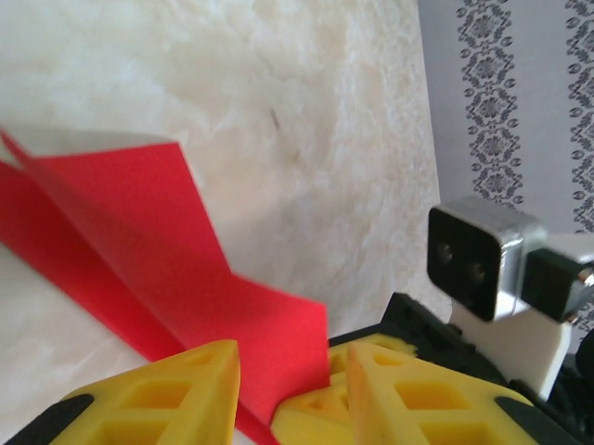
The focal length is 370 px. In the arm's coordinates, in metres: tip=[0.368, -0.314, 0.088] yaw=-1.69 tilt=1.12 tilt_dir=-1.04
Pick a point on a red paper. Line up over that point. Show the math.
Red paper: pixel (121, 280)
Going straight down, the gripper lands at: (128, 332)
Error right in the picture: about -0.005 m
Error up in the picture: about 0.019 m
Picture right, in the arm's axes = (cos(yaw), sin(yaw)) = (cos(-1.69), sin(-1.69)) = (-0.119, -0.993)
Picture up, in the arm's axes = (-sin(yaw), cos(yaw)) = (0.993, -0.119)
Move = error right * picture right + error up * picture up = -0.005 * (-0.119, -0.993) + 0.019 * (0.993, -0.119) = (0.019, 0.003) m
Target = tip + move = (0.368, -0.314) + (0.019, 0.003) = (0.387, -0.311) m
Distance to move = sqrt(0.019^2 + 0.003^2) = 0.019 m
Lined up to begin with (within 0.02 m)? 0.019 < 0.02, so yes
